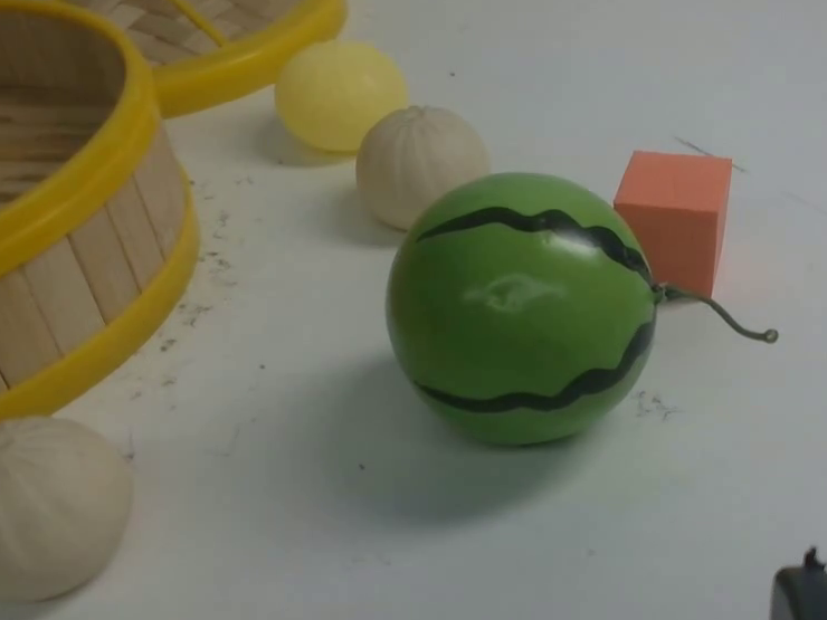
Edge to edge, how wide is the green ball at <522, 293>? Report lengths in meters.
Roughly 0.069 m.
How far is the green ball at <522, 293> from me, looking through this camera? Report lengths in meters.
I'd estimate 0.247 m.
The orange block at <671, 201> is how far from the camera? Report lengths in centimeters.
31.8 cm or so.
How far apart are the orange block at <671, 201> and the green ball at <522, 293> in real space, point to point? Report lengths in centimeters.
Around 9.2 cm.
